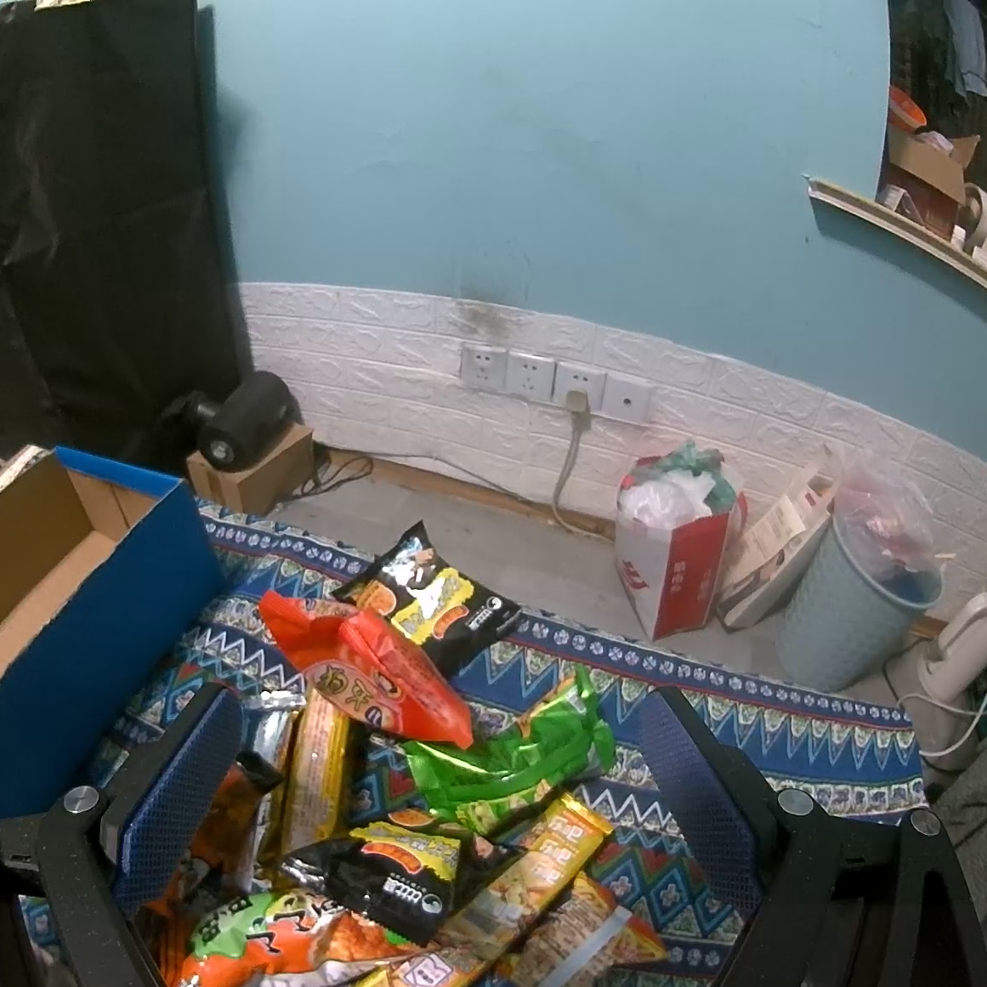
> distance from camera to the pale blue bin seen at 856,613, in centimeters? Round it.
I'd estimate 60 cm.
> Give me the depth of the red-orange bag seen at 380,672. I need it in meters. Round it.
Maybe 0.30 m.
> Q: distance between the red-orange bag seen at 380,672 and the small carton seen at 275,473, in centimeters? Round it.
Around 83 cm, point to point.
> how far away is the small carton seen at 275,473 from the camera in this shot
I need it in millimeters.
The small carton seen at 275,473 sits about 1035 mm away.
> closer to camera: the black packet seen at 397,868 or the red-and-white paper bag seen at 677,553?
The black packet.
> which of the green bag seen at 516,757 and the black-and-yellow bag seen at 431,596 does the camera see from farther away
The black-and-yellow bag is deeper.
